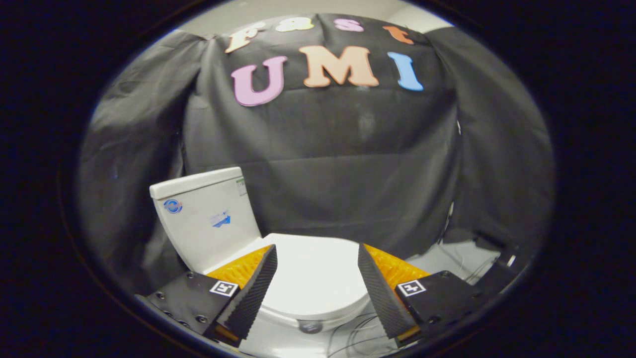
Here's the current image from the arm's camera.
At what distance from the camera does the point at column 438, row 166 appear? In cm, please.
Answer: 70.0cm
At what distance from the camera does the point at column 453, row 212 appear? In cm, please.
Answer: 79.5cm
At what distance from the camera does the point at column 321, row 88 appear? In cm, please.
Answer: 59.3cm
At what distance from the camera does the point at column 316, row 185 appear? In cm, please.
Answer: 72.4cm
